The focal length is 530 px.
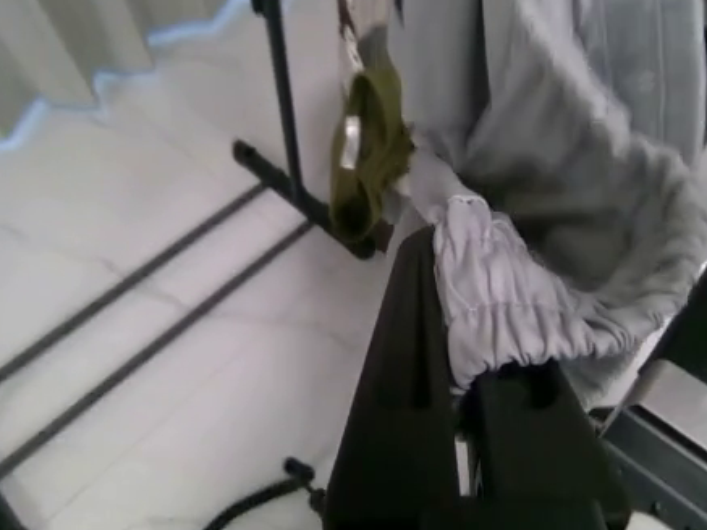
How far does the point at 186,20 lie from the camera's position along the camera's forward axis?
1364mm

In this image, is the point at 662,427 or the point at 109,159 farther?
the point at 109,159

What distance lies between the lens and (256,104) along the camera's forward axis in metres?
1.276

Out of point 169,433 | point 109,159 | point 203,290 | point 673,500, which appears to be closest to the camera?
point 673,500

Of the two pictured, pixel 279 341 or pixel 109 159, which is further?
pixel 109 159

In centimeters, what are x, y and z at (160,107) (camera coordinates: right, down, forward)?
(-45.0, -37.4, 127.0)

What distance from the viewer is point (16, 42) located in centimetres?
111.4

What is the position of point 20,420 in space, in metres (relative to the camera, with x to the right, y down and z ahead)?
(-0.536, 0.253, 0.892)

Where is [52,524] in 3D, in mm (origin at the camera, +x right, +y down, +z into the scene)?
(-442, 384, 811)

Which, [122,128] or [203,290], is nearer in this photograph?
[203,290]

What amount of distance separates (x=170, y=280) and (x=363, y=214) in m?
0.505

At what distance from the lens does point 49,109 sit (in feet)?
4.115

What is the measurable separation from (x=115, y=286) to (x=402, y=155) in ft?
2.154

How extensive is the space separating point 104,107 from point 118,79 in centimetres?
9.1

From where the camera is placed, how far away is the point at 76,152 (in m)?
1.192

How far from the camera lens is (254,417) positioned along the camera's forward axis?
0.888m

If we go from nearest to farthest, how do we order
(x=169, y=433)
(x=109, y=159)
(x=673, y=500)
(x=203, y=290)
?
1. (x=673, y=500)
2. (x=169, y=433)
3. (x=203, y=290)
4. (x=109, y=159)

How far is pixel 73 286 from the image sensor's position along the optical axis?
1018 mm

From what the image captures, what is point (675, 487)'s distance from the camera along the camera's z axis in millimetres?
358

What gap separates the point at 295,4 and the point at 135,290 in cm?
95.4

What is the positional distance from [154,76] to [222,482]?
3.219ft

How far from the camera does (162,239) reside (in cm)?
107.2

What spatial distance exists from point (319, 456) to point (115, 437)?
330mm
